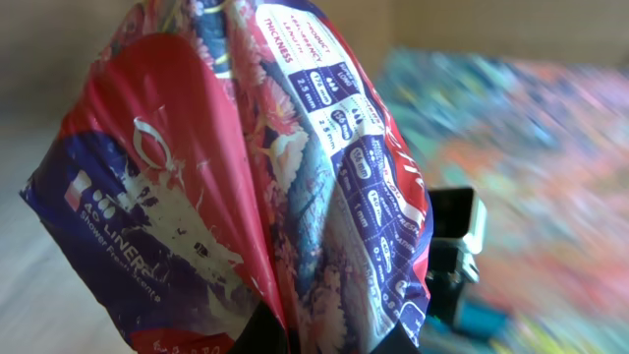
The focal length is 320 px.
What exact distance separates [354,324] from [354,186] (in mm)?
30

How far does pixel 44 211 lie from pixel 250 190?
0.065 meters

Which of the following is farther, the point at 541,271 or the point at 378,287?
the point at 541,271

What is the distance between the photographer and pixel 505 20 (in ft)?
2.072

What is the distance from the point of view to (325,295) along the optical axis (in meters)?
0.068

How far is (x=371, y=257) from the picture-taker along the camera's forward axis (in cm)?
6.9

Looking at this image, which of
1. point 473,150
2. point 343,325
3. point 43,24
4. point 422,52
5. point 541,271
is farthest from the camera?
point 541,271

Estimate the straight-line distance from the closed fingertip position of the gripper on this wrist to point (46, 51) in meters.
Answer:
0.248

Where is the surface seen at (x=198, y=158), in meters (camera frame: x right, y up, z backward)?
(-0.028, 0.005, -0.076)

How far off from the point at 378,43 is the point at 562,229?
0.800 meters

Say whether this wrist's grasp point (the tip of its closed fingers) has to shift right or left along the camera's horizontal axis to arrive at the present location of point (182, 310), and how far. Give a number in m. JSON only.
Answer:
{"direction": "left", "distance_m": 0.035}

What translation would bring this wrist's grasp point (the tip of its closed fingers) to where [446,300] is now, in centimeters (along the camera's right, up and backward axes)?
(11.2, -7.0, -17.4)

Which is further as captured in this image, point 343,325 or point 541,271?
point 541,271

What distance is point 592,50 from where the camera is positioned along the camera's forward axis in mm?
596

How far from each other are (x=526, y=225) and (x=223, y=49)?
1190 millimetres

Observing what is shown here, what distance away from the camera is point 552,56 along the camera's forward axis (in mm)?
633

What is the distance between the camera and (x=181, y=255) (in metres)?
0.082

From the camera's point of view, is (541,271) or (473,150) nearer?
(473,150)

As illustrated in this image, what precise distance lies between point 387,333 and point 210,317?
0.152 feet

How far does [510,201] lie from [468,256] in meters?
0.921

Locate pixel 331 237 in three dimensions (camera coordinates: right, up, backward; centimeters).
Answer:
(0.4, -1.3, -7.2)

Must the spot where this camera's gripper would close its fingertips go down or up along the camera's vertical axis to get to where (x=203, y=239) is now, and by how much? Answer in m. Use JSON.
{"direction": "up", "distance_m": 0.019}

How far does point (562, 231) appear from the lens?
966 mm

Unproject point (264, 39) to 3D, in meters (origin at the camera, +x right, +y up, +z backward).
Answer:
(-0.013, 0.036, -0.083)

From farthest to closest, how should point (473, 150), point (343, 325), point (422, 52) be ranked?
point (473, 150) → point (422, 52) → point (343, 325)

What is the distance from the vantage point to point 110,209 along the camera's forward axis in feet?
0.280

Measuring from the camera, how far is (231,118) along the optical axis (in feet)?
0.253
